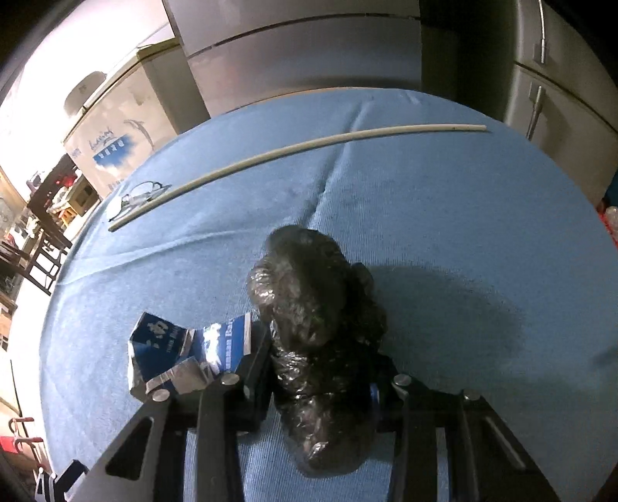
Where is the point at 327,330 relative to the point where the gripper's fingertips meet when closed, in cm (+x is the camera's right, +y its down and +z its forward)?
(0.5, -1.5, -4.2)

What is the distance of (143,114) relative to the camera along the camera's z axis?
57.1cm

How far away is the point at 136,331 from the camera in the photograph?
0.119 metres

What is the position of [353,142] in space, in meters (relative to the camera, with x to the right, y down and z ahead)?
(0.045, -0.140, 0.229)

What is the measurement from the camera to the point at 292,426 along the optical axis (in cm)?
8.0

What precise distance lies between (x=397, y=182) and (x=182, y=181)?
0.824ft

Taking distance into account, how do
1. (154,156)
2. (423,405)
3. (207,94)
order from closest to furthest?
(423,405) < (154,156) < (207,94)

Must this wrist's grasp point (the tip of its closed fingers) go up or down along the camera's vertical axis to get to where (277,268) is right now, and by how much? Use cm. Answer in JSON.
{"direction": "up", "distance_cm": 3.8}

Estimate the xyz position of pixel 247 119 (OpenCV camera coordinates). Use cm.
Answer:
(-10.9, -25.6, 33.1)

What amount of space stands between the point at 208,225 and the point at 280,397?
0.537 ft

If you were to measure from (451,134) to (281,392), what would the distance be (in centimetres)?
31.9

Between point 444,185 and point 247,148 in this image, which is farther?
point 247,148

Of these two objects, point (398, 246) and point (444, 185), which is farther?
point (444, 185)

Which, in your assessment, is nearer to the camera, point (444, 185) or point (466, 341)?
point (466, 341)

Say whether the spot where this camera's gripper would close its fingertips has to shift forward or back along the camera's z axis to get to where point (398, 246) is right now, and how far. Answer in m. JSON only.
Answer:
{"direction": "forward", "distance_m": 0.023}

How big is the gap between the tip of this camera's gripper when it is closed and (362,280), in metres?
0.044

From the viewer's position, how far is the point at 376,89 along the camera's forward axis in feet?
1.095

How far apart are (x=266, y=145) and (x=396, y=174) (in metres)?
0.161

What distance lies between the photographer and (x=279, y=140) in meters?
0.258

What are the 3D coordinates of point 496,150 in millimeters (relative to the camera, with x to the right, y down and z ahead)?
(230, -151, 200)

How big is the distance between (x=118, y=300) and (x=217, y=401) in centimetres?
19.2

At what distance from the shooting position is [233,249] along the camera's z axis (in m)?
0.176

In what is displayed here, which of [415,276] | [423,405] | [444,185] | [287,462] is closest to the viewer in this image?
[423,405]

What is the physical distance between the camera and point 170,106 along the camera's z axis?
0.577 m

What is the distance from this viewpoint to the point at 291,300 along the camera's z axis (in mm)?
90

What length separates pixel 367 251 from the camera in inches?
6.04

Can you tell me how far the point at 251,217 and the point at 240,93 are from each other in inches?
20.06
